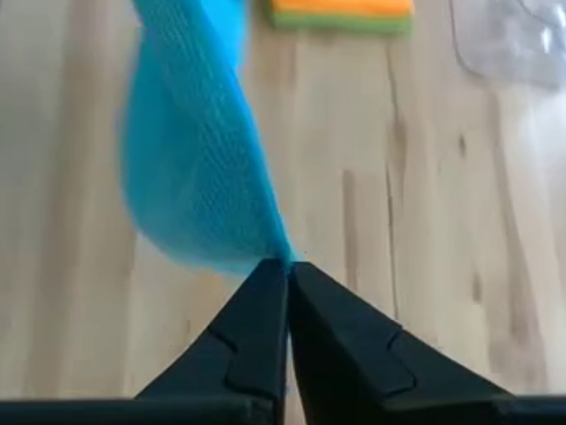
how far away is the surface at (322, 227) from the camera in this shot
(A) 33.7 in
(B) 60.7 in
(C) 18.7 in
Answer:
C
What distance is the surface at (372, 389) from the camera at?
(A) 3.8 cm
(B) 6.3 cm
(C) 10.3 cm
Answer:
B
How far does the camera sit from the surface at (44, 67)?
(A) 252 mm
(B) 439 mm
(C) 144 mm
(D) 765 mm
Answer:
B
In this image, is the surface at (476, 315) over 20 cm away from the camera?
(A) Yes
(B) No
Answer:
A
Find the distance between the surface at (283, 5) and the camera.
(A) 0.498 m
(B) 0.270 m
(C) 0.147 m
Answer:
A
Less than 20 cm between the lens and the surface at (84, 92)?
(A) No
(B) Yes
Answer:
A
